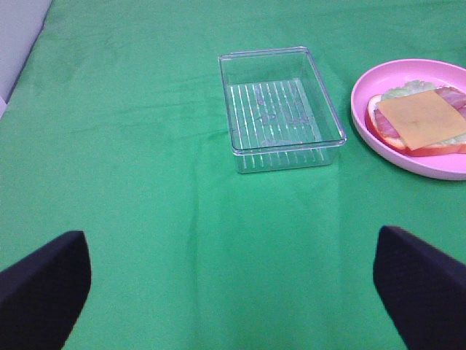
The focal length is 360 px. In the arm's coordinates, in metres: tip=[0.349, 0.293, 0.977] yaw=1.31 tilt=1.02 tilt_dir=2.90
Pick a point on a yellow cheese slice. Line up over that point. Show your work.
Yellow cheese slice: at (424, 119)
Going straight down, the gripper lands: below the picture
Gap right in the picture: about 0.241 m
Gap up in the picture: about 0.267 m
Picture right, in the arm's axes = (cos(yaw), sin(yaw)) = (cos(1.31), sin(1.31)) = (0.258, 0.966)
Picture up, in the arm's axes = (-sin(yaw), cos(yaw)) = (-0.966, 0.258)
Move = gap right * picture right + gap up * picture up = 0.241 * (0.258, 0.966) + 0.267 * (-0.966, 0.258) = (-0.196, 0.302) m
Target = tip + move = (0.349, 0.293) + (-0.196, 0.302) = (0.153, 0.595) m
Distance to move = sqrt((-0.196)^2 + 0.302^2) = 0.360 m
Lined up already (within 0.02 m)? 0.360 >= 0.02, so no
